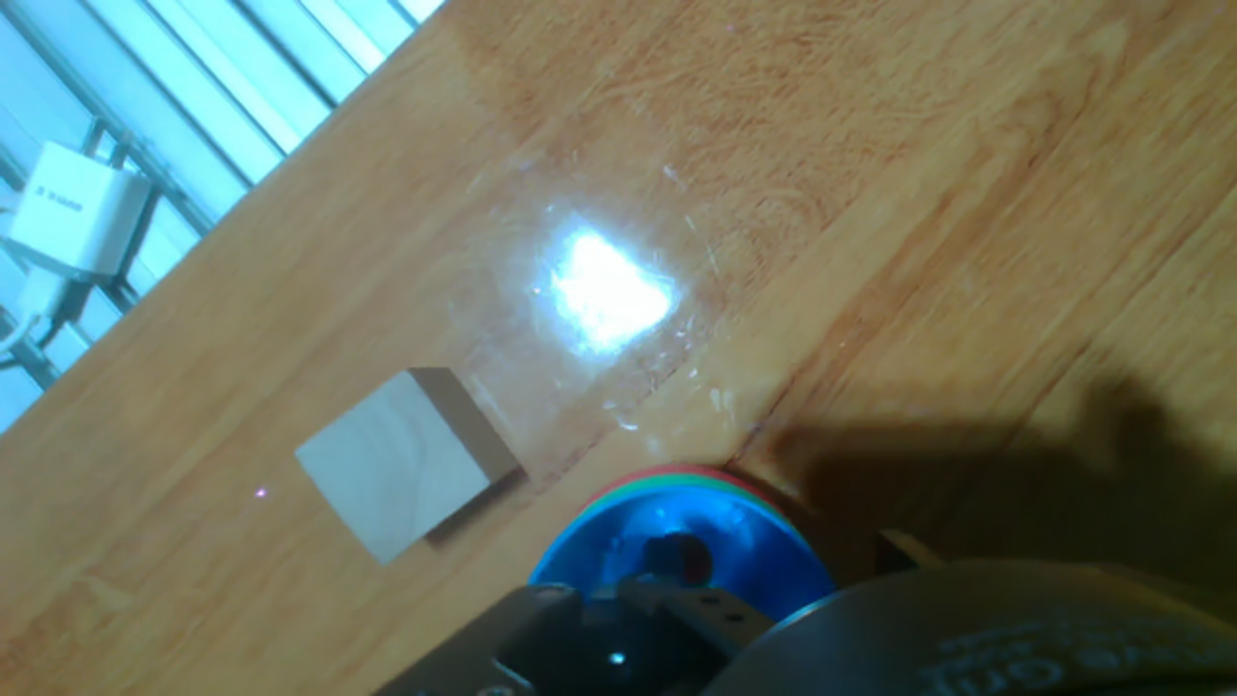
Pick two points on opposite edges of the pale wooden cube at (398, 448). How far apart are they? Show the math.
True size: about 4.7 cm
Opposite edges: (364, 401), (447, 514)
Size in the image = sqrt((447 - 364)^2 + (514 - 401)^2) = 140 px
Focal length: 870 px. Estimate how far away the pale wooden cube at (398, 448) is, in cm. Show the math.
Distance = focal length * true size / size in the image = 870 * 4.7 / 140 = 29.2 cm
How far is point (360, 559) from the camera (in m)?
0.344
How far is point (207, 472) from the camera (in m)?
0.348
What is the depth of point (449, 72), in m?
0.345
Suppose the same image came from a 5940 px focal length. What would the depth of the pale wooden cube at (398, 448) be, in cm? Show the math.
Distance = focal length * true size / size in the image = 5940 * 4.7 / 140 = 199.4 cm
